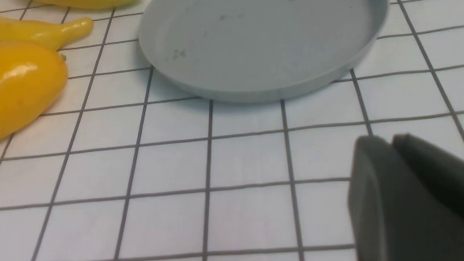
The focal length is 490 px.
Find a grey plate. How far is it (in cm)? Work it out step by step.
Location: (262, 24)
Edges: (138, 43), (387, 7)
Size in pixels = sqrt((387 - 138)^2 + (43 - 7)^2) = 252 px
Real size ≈ 18.4 cm
Depth = focal length * real size / size in pixels = 490 * 18.4 / 252 = 35.8 cm
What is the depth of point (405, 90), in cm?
31.2
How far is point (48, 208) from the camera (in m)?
0.299
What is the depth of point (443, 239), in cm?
7.4
